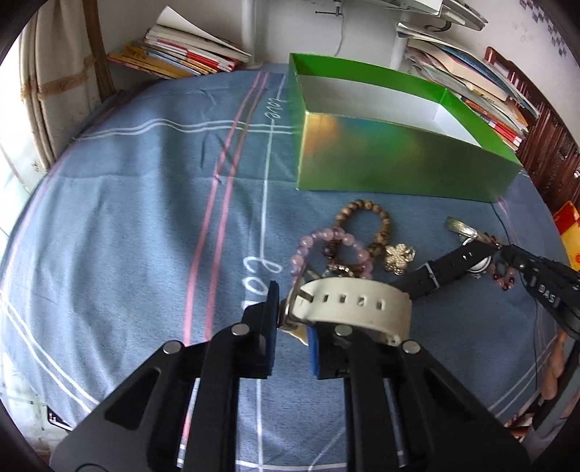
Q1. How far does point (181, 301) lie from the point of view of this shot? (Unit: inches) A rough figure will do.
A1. 5 in.

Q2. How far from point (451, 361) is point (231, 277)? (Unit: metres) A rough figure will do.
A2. 0.17 m.

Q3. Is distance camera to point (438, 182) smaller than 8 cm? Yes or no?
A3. No.

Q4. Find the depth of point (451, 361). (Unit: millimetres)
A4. 108 mm.

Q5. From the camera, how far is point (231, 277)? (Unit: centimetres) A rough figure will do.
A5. 14 cm.

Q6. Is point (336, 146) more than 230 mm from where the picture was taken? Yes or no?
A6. No.

